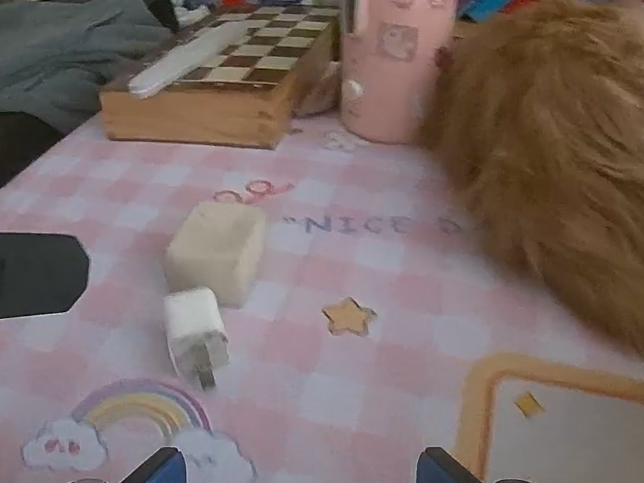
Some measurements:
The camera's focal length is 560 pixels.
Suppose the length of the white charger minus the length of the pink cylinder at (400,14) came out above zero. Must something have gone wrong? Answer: yes
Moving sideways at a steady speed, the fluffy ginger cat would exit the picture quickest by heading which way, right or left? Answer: right
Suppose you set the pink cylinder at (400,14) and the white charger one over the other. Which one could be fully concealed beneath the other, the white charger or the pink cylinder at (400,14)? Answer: the white charger
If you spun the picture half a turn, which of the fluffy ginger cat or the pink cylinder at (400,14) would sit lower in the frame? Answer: the pink cylinder
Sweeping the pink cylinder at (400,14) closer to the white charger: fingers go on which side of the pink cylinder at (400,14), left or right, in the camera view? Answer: right
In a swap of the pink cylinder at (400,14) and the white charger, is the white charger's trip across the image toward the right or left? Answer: right
